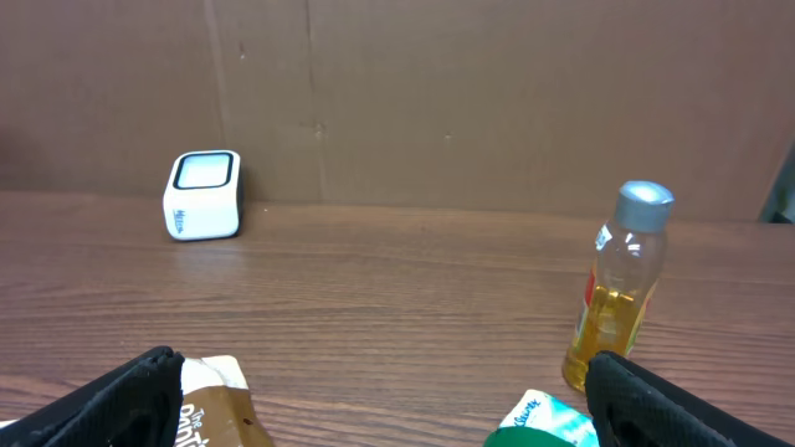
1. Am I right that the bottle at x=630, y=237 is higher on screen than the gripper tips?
yes
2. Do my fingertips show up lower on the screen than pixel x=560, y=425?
no
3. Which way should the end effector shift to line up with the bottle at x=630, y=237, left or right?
right
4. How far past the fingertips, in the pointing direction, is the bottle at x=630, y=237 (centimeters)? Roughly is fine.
about 17 cm
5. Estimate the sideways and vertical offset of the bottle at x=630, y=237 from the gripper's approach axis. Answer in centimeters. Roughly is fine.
right: 15 cm / down: 5 cm
